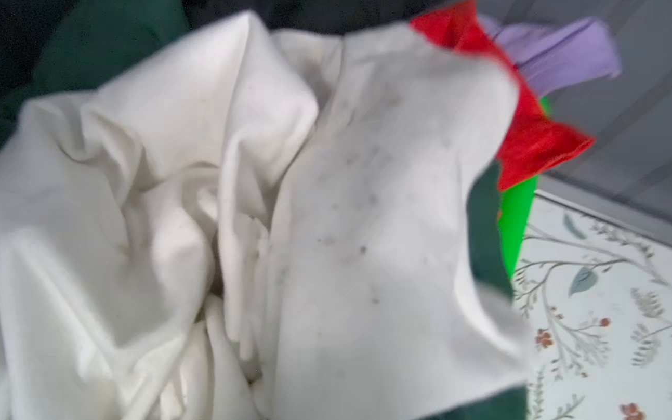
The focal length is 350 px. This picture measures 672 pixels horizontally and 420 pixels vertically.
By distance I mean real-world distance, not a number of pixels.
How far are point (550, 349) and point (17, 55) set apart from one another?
41.8cm

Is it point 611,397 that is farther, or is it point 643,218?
point 643,218

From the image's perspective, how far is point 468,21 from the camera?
0.234 meters

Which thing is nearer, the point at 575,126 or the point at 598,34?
the point at 598,34

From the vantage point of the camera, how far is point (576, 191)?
38.2cm

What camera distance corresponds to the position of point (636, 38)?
280 millimetres

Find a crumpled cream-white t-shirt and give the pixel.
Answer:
(213,229)

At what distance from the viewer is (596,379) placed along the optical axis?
28.5 cm

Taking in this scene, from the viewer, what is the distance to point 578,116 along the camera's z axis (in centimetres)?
33.6

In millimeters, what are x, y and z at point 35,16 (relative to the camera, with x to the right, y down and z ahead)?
(-187, -113, 202)

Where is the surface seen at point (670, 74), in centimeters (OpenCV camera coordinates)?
(22.5, -8.5, 29.0)

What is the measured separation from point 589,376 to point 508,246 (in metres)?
0.154

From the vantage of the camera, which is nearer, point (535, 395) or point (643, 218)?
point (535, 395)

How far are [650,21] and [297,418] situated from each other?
1.056 ft

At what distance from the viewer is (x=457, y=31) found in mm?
228

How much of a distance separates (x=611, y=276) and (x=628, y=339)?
0.048 m

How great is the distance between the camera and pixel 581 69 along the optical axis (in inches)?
9.62

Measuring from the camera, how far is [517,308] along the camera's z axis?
30.2 cm
